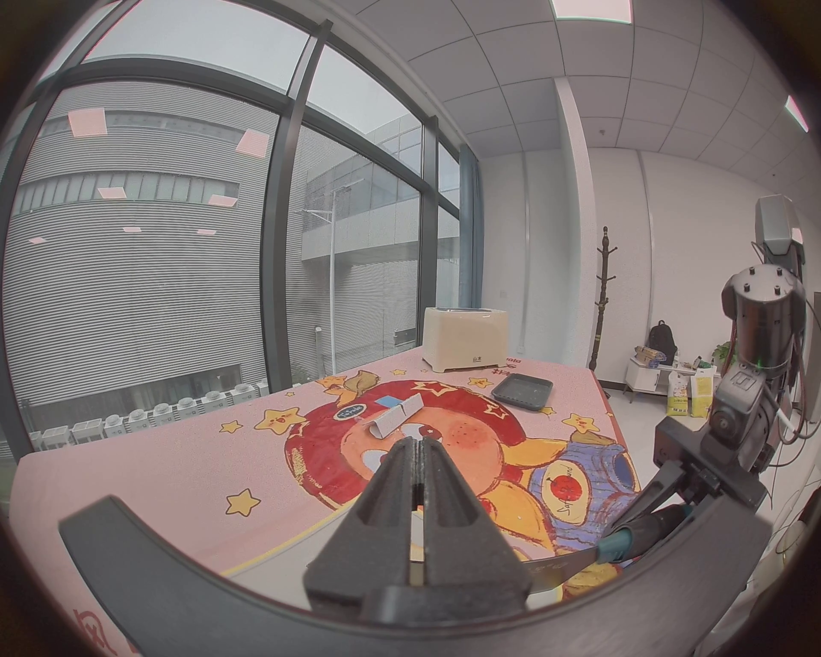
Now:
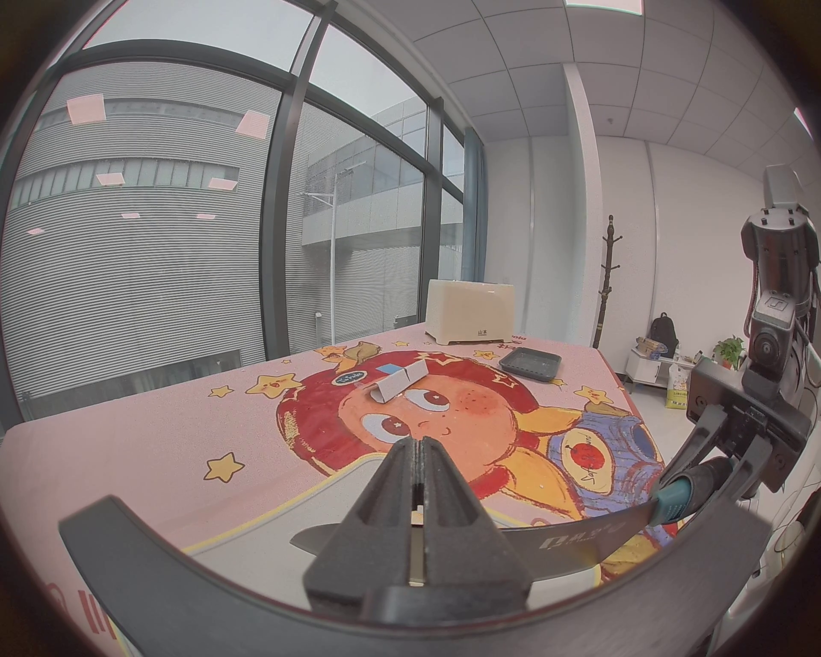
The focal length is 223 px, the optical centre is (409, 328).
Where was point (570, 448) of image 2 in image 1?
[550, 480]
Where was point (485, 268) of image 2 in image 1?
[482, 281]
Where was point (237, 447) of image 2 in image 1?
[251, 483]
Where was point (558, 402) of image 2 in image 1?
[545, 432]
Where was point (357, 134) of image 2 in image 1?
[354, 153]
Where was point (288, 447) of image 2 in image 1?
[297, 483]
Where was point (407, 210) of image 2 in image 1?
[405, 225]
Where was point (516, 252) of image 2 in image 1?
[513, 266]
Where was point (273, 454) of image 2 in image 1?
[285, 490]
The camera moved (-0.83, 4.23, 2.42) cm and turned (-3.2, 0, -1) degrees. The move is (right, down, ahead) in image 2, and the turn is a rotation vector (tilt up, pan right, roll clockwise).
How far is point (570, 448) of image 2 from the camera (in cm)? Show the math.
Match in image 1: (550, 480)
Lens distortion: too large to triangulate
Estimated depth ~ 18.5 cm
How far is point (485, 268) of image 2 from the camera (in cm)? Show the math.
Match in image 1: (482, 281)
Lens distortion: small
Without the rotation = (482, 281) rotated by (3.2, 0, 1) degrees = (484, 269)
Shift in x = 484 - 485 = -1 px, too small to triangulate
Estimated depth ~ 275.5 cm
